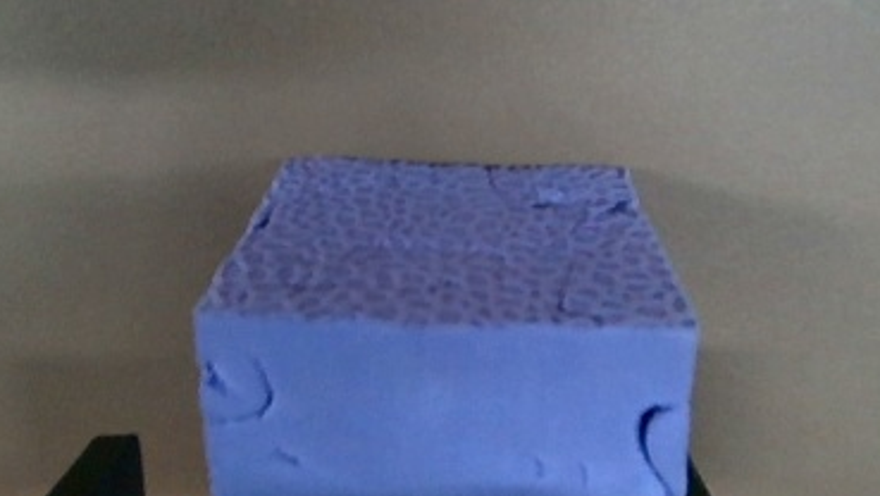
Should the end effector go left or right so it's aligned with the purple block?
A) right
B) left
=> A
